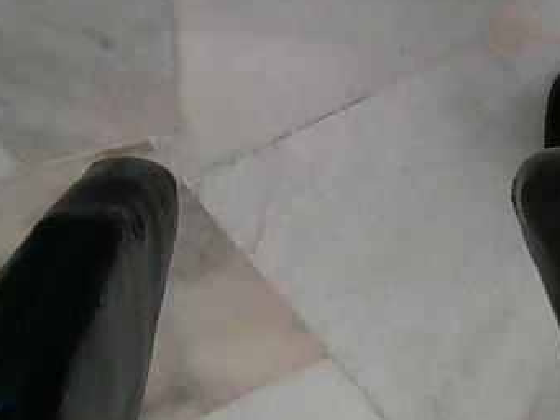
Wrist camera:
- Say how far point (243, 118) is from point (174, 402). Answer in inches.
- around 12.5 inches
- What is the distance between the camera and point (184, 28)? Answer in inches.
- around 25.9 inches
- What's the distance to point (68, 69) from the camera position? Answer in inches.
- around 27.5 inches
